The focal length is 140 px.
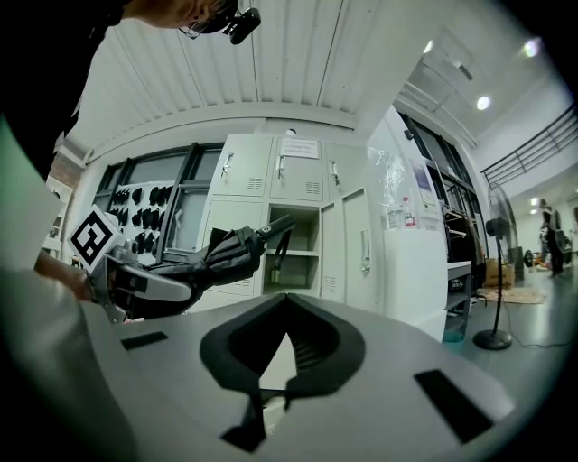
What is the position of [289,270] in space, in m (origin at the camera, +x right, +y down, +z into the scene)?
(0.000, 0.281, 0.938)

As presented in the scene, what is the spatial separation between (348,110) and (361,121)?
0.250 metres

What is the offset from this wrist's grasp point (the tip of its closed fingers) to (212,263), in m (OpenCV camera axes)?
(-0.106, -0.004, 0.076)

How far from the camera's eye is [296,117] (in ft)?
4.366

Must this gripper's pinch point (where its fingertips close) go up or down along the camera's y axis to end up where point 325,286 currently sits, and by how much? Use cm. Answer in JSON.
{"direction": "down", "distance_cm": 18.4}

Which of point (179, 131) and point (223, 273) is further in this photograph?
point (179, 131)

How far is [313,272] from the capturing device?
740mm

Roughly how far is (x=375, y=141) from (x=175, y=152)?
2.868m

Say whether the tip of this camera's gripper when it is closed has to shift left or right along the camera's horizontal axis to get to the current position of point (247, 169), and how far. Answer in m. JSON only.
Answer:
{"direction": "left", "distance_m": 0.213}

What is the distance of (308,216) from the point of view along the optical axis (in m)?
0.808

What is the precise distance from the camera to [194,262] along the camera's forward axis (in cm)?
17.6

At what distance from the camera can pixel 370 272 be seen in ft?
1.216

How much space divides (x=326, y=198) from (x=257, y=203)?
334mm

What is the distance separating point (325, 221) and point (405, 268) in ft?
1.543

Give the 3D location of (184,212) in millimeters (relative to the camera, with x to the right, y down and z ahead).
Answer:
(-1224, -209, 1361)

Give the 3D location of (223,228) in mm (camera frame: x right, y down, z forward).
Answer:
(-301, -7, 588)

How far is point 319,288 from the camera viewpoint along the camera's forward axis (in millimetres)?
558

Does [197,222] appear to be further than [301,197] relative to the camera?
Yes

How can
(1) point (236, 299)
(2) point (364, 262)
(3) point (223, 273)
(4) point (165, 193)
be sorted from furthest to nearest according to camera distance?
(4) point (165, 193), (1) point (236, 299), (2) point (364, 262), (3) point (223, 273)

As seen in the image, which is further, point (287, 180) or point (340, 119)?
point (340, 119)

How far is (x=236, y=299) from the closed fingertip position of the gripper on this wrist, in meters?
0.529

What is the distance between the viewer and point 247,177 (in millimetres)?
658

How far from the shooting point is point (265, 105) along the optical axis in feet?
4.280

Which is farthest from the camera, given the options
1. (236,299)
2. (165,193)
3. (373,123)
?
(165,193)

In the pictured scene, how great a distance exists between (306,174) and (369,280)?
0.566 metres

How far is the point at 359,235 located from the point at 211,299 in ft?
2.129

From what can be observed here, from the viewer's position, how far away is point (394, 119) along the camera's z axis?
164.7cm
